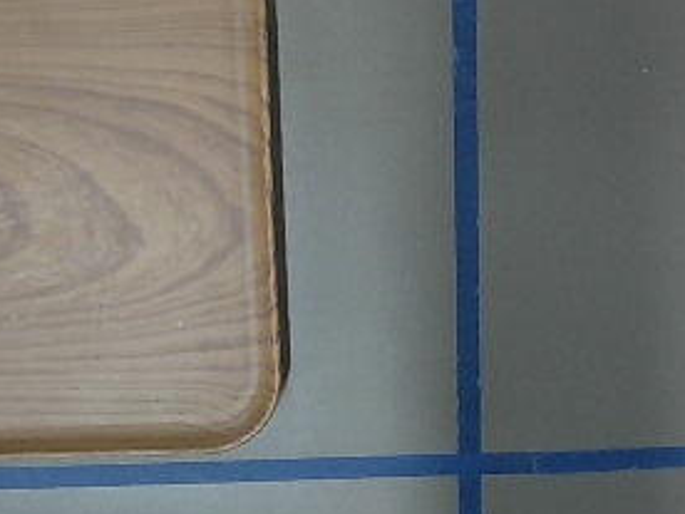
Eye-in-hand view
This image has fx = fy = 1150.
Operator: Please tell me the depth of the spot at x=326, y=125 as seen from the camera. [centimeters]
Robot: It's 47.7 cm away.
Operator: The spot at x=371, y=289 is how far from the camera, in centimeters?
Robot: I'd say 49.3 cm.
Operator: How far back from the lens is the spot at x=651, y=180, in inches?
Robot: Roughly 19.0 in.
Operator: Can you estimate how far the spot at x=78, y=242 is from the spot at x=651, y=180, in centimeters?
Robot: Estimated: 24.3 cm.
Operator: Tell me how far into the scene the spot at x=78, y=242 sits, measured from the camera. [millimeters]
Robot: It's roughly 487 mm from the lens.
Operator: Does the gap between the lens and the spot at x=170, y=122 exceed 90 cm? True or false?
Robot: False.
